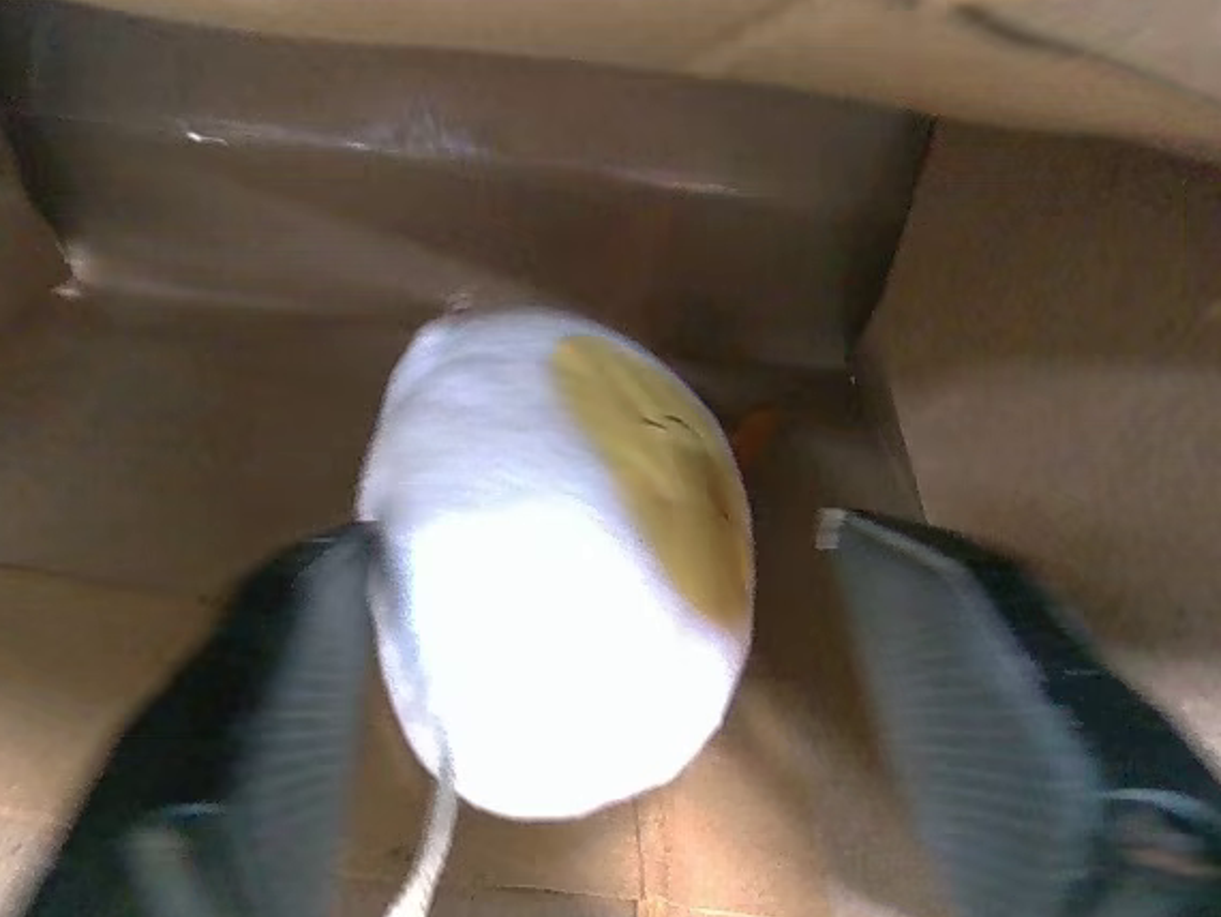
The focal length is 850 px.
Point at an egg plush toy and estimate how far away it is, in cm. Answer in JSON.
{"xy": [551, 489], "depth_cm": 9.8}
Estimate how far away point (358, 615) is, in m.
0.10
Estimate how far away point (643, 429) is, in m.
0.11
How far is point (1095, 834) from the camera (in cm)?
6.2
